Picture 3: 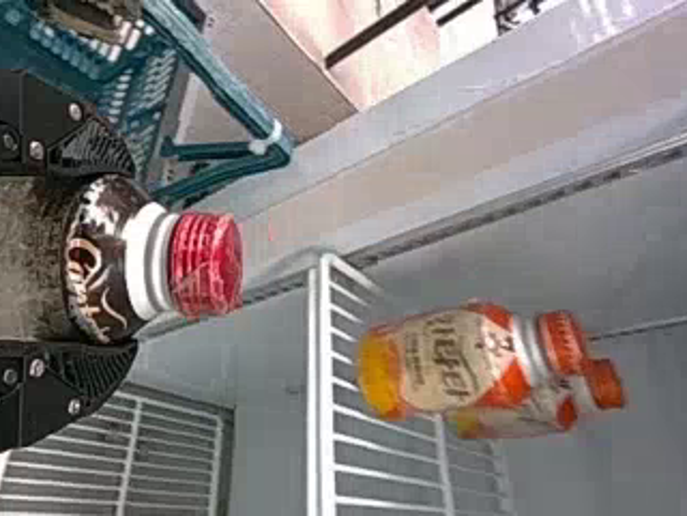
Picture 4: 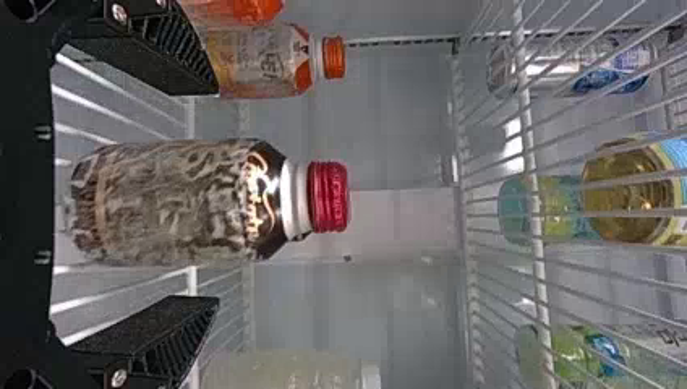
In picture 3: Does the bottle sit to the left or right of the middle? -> right
